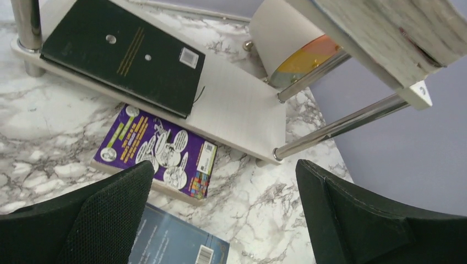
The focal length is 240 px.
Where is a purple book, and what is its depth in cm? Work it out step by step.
Pixel: (143, 137)
Edges: (106, 134), (211, 173)
Span in the image = √((211 - 106)² + (173 - 134)²) = 112 px
Physical span ≈ 19.3 cm
Depth = focal length · physical span / span in the image = 240 · 19.3 / 112 = 41.4 cm
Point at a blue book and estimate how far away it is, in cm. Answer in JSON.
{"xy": [170, 242], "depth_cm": 32.7}
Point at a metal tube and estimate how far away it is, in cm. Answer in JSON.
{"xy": [341, 57], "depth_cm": 46.9}
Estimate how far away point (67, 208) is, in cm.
7.6
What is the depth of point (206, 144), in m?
0.486
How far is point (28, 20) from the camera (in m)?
0.291
